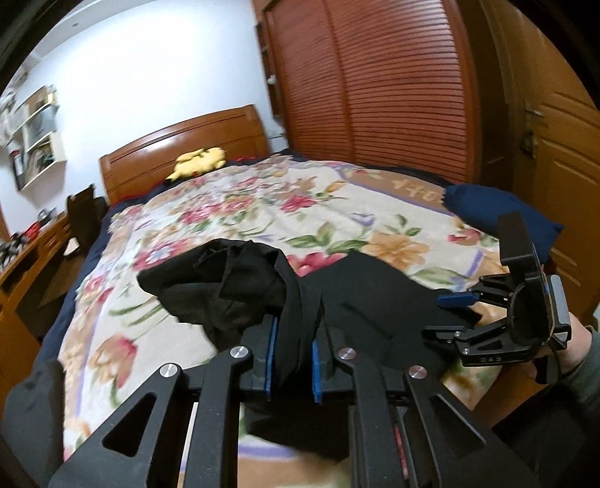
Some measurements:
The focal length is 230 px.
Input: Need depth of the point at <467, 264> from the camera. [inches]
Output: 13.7 in
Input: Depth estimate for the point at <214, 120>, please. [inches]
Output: 57.9 in
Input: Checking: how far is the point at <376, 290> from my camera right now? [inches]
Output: 13.2 in
